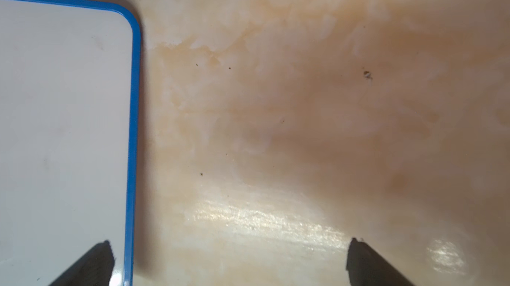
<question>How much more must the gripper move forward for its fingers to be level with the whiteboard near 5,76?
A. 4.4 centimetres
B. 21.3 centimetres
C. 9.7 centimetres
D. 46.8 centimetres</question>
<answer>C</answer>
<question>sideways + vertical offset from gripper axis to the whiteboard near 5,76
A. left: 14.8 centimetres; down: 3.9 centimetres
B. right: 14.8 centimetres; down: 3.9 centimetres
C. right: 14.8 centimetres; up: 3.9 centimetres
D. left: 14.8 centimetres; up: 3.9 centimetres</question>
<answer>D</answer>
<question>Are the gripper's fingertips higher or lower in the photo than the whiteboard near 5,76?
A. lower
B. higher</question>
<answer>A</answer>
